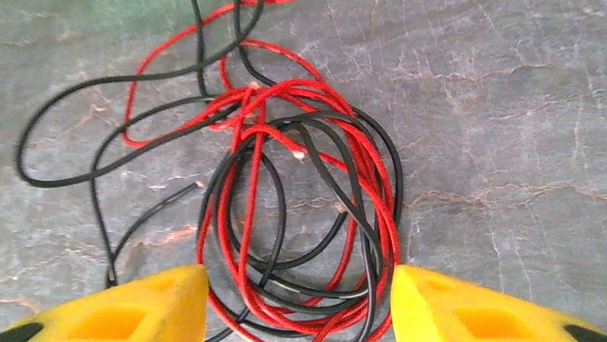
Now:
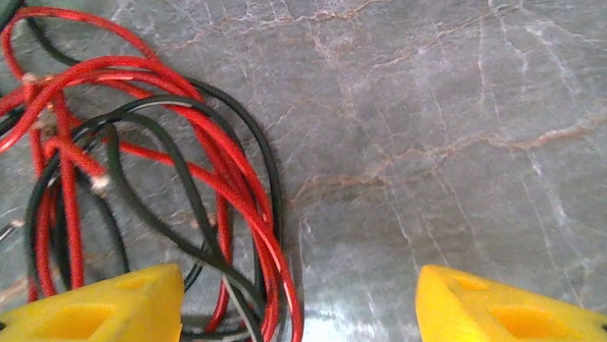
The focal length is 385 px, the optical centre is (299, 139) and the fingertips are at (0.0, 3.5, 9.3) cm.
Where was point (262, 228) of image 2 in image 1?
[387, 218]
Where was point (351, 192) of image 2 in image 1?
[456, 208]
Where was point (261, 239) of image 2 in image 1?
[385, 226]
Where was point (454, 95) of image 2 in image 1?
[551, 149]
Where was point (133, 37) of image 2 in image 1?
[312, 70]
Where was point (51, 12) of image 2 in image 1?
[261, 44]
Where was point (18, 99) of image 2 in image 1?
[239, 96]
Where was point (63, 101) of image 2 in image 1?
[264, 103]
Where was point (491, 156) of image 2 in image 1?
[576, 200]
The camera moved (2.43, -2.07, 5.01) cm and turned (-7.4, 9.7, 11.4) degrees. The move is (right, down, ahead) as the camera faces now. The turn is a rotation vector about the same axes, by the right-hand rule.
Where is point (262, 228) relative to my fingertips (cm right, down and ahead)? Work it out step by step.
Same point in image 1: (387, 218)
Lens distortion: small
Corrected for the turn = (387, 218) rotated by (7.4, -9.7, -11.4) degrees = (328, 154)
Parallax in y = 154 − 228 = -74 px
Pixels from centre = 154 − 139 = 15 px
Depth = (focal length × move down − pixels from centre × move ahead) / parallax = (385 × (-2.07) − 15 × 5.01) / (-74) = (-796.95 − 75.15) / (-74) = -872.1 / (-74) = 11.8 cm
Right of the camera = (x − centre x) × depth / focal length = (262 − 299) × 11.8 / 385 = -1.1 cm
Down from the camera = (y − centre y) × depth / focal length = (228 − 139) × 11.8 / 385 = 2.7 cm
From the fingertips = (right, down, depth) − fingertips = (-1.1, 2.7, 11.8) − (0.0, 3.5, 9.3) = (-1.1, -0.8, 2.5) cm
Between the fingers? no
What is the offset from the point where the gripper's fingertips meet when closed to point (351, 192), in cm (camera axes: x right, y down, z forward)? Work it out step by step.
Same point in image 1: (456, 208)
Lens distortion: small
Corrected for the turn = (456, 208) rotated by (7.4, -9.7, -11.4) degrees = (388, 131)
Parallax in y = 131 − 192 = -61 px
Pixels from centre = 131 − 139 = -8 px
Depth = (focal length × move down − pixels from centre × move ahead) / parallax = (385 × (-2.07) − (-8) × 5.01) / (-61) = (-796.95 − (-40.08)) / (-61) = -756.87 / (-61) = 12.4 cm
Right of the camera = (x − centre x) × depth / focal length = (351 − 299) × 12.4 / 385 = 1.7 cm
Down from the camera = (y − centre y) × depth / focal length = (192 − 139) × 12.4 / 385 = 1.7 cm
From the fingertips = (right, down, depth) − fingertips = (1.7, 1.7, 12.4) − (0.0, 3.5, 9.3) = (1.7, -1.8, 3.1) cm
Between the fingers? no
